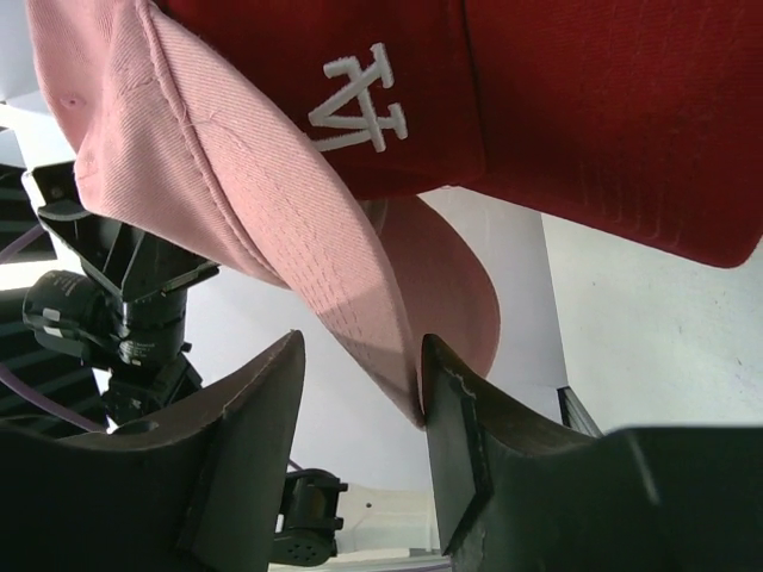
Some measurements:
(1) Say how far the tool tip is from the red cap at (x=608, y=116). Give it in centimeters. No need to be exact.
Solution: 9cm.
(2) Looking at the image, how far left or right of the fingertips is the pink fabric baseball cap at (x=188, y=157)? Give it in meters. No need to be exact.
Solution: 0.05m left.
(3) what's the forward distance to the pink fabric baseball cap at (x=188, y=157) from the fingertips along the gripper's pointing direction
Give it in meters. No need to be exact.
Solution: 0.03m.
